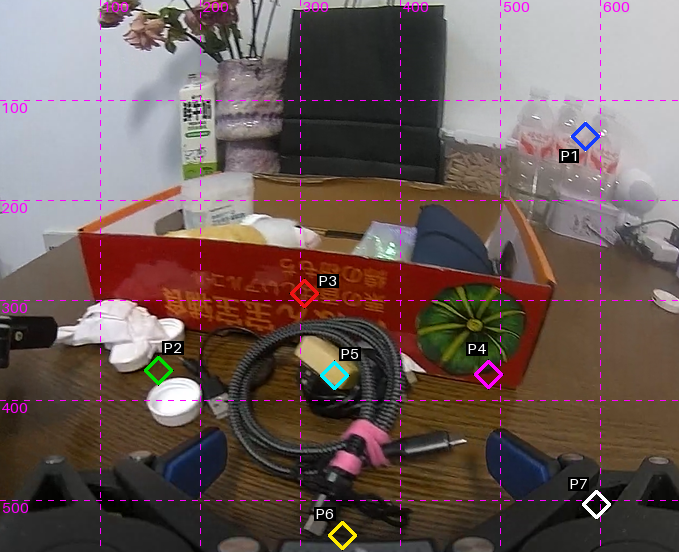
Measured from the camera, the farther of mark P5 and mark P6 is mark P5.
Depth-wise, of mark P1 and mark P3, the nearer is mark P3.
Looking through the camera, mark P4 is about 21.3 cm away.
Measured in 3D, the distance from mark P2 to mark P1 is 68.1 cm.
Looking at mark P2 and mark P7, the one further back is mark P2.
